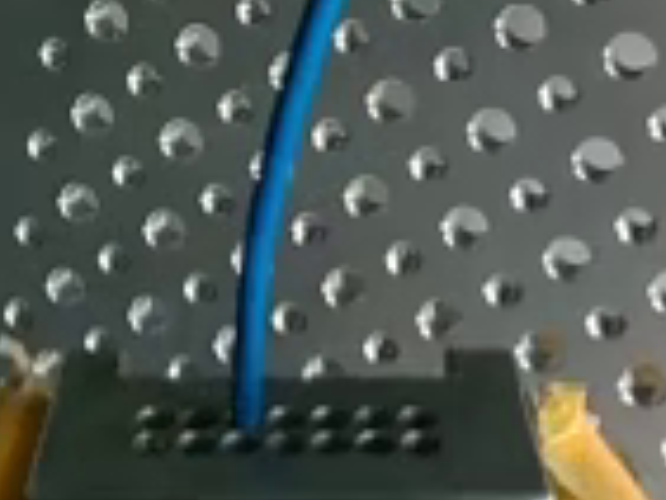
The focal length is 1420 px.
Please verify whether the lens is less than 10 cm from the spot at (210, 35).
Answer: No.
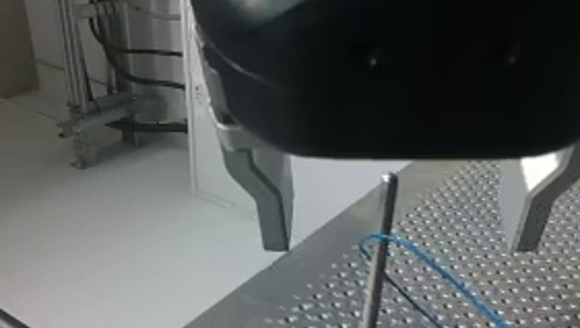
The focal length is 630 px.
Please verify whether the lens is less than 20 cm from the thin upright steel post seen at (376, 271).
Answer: No.
